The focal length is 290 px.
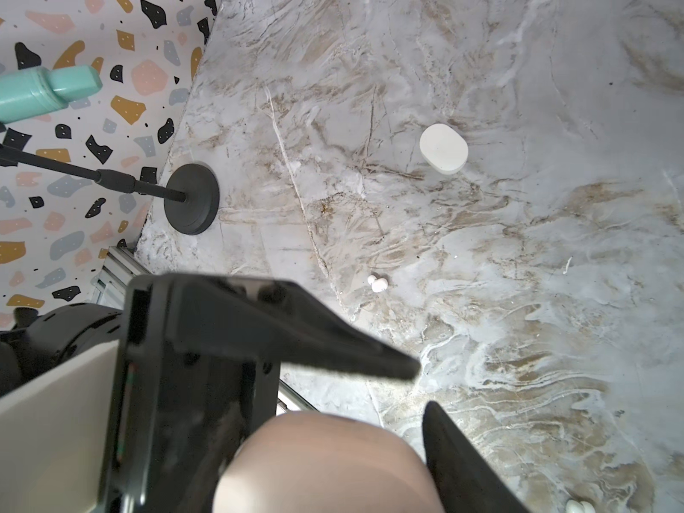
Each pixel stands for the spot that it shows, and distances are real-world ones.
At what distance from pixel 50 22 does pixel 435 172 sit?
0.554 meters

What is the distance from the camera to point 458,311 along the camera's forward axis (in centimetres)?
35.2

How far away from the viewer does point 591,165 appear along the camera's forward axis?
0.313 meters

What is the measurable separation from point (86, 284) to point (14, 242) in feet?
0.471

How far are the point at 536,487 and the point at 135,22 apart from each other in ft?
2.687

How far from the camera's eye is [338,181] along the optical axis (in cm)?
40.7

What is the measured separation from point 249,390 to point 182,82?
0.627 meters

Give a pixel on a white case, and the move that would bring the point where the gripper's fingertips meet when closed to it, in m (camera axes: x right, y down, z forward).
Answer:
[444, 149], offset (0.123, -0.167, 0.243)

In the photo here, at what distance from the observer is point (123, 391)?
98 mm

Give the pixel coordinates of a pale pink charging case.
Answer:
(326, 462)

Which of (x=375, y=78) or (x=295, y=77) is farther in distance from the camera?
(x=295, y=77)

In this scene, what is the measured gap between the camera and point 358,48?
0.401 metres

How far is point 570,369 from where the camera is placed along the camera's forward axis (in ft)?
1.034

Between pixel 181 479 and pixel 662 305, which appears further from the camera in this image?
pixel 662 305

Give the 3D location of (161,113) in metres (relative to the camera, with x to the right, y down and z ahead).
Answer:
(-0.352, -0.261, 0.541)

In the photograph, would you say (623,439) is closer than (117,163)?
Yes

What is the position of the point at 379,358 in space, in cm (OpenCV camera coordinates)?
(1.2, 3.0, 9.0)

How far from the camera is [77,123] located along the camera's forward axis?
44.3 centimetres

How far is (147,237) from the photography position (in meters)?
0.535
